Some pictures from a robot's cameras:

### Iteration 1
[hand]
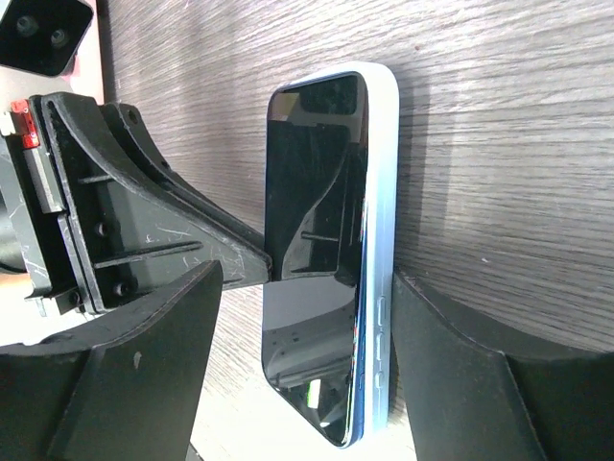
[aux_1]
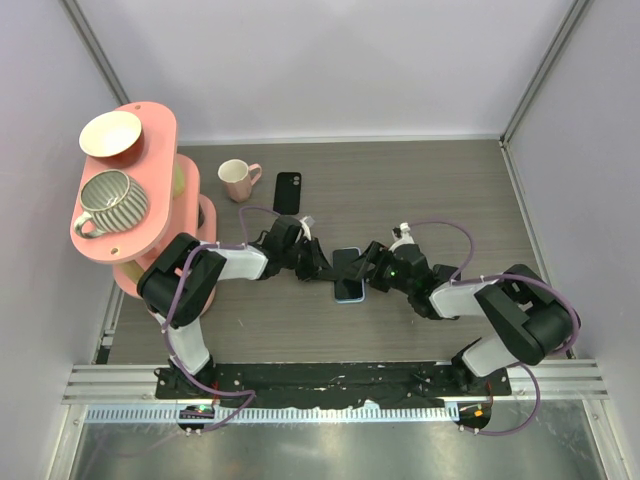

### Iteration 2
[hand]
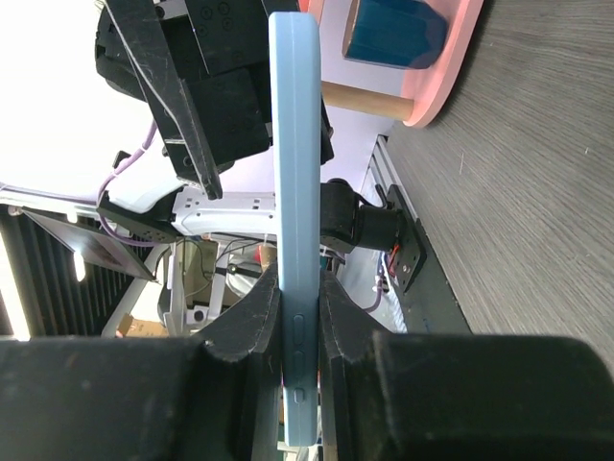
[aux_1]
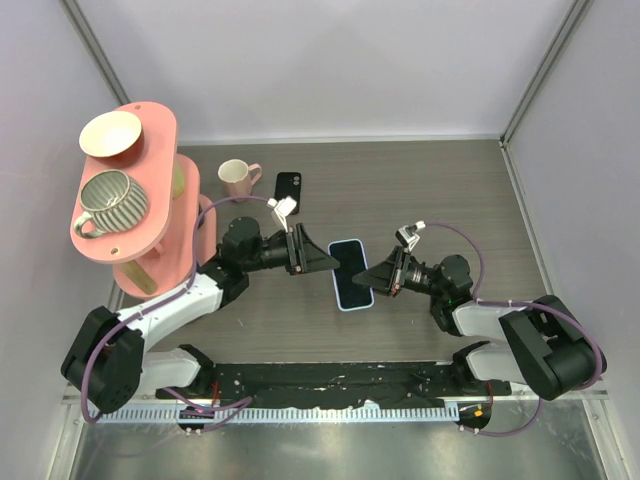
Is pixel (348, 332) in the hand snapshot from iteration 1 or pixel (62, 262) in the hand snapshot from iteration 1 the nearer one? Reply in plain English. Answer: The nearer one is pixel (348, 332) in the hand snapshot from iteration 1.
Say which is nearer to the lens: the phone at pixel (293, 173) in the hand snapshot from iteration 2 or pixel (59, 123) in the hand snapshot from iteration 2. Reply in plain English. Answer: Closer: the phone at pixel (293, 173) in the hand snapshot from iteration 2
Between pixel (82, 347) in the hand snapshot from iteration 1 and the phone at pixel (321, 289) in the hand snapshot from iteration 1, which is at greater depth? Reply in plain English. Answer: It would be the phone at pixel (321, 289) in the hand snapshot from iteration 1.
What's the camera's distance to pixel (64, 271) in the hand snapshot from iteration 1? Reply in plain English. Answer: About 170 mm.
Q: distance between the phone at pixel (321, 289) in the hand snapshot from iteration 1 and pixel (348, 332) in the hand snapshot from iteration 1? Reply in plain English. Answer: roughly 20 mm
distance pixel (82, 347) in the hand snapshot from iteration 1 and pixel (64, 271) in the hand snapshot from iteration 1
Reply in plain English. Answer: Around 126 mm, point to point.
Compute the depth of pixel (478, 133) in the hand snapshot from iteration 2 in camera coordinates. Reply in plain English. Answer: Looks like 384 mm.
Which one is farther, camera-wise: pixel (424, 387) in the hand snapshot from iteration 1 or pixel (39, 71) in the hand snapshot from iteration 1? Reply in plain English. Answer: That's pixel (39, 71) in the hand snapshot from iteration 1.
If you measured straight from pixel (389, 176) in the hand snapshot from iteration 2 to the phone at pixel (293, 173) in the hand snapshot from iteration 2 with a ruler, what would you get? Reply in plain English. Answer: Straight line: 604 mm.
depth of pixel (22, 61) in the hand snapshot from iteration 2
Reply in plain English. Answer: Estimated at 664 mm.
